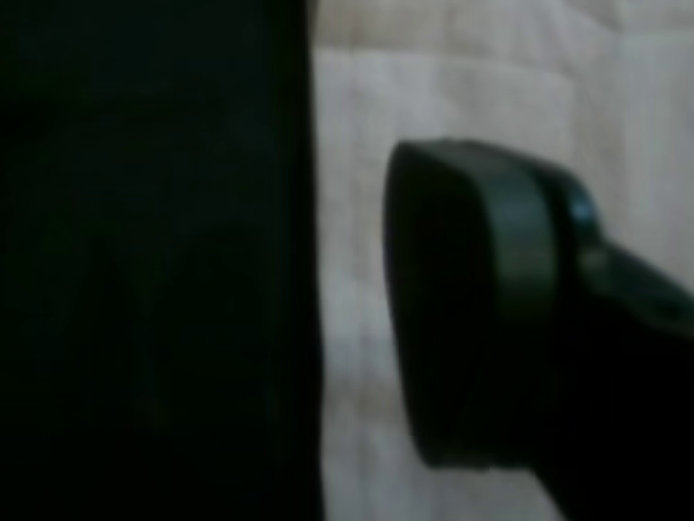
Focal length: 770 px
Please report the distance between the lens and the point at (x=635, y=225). 18.8 cm.
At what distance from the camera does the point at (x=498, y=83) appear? The camera is 18.0 cm from the point at (x=498, y=83).
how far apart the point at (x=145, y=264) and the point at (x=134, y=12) roughly 5.7 cm
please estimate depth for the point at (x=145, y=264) Approximately 17.0 cm.
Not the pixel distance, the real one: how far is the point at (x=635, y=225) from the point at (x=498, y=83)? It comes to 4.4 cm.
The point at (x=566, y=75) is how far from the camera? It's about 18.2 cm away.
